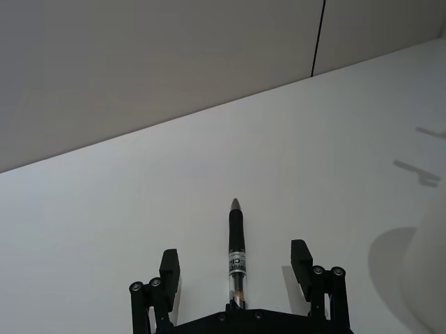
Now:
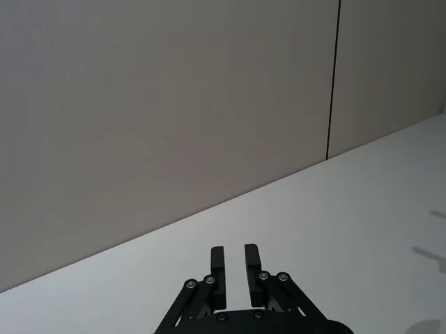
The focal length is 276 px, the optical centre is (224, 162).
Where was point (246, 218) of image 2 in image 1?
[219, 130]
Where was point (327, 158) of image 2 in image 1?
[312, 75]
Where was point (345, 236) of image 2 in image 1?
[325, 149]
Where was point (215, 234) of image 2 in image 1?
[183, 144]
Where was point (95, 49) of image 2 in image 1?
out of view
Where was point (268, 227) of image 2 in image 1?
[243, 139]
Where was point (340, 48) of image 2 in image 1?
out of view
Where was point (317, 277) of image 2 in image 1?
[292, 186]
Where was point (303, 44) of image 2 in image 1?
out of view
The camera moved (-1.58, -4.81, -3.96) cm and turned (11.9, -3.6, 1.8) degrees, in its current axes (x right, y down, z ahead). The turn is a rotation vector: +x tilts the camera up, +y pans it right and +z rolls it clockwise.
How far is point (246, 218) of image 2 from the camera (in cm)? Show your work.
Match in image 1: (219, 130)
Lens distortion: small
Corrected for the turn = (219, 130) rotated by (-11.9, 3.6, -1.8) degrees = (236, 187)
Shift in y = 187 - 218 = -31 px
Pixels from centre = 187 - 162 = 25 px
Depth = (focal length * move down - pixels from centre * move ahead) / shift = (276 * (-4.81) - 25 * (-3.96)) / (-31) = (-1327.56 - (-99)) / (-31) = -1228.56 / (-31) = 39.6 cm
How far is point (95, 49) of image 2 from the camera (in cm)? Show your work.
Match in image 1: out of view, so can't triangulate
Depth by eye: about 27.3 cm
